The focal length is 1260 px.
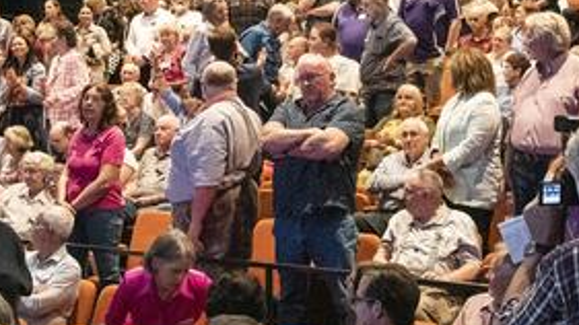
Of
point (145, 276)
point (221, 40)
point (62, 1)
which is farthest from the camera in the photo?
point (62, 1)

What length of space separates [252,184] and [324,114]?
40 cm

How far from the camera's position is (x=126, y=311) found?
14.7 ft

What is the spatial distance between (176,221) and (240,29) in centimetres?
728

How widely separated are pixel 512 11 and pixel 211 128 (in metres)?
6.33

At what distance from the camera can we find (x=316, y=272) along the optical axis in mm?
4762

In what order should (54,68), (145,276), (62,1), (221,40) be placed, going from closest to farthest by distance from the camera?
1. (145,276)
2. (221,40)
3. (54,68)
4. (62,1)

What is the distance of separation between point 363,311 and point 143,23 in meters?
8.45

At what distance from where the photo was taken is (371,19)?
835 centimetres

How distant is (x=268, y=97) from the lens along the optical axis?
962cm

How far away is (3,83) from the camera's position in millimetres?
10052

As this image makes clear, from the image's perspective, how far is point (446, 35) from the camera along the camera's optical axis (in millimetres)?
9011

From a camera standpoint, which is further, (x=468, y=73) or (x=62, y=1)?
(x=62, y=1)

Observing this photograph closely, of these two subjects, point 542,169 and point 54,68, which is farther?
point 54,68

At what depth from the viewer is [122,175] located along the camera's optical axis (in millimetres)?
6341

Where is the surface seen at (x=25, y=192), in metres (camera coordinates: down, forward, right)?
(0.16, 6.59, -1.38)

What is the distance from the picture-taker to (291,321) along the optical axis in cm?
508

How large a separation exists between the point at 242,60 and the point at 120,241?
249 centimetres

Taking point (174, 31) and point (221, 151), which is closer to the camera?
point (221, 151)

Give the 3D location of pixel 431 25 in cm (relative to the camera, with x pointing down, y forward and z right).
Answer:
(-97, 893, 101)

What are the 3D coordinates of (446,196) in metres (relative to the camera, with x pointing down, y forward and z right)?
(0.16, 6.00, 0.74)

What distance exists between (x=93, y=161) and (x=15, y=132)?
1.30m

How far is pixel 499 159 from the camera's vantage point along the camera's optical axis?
6.12 m
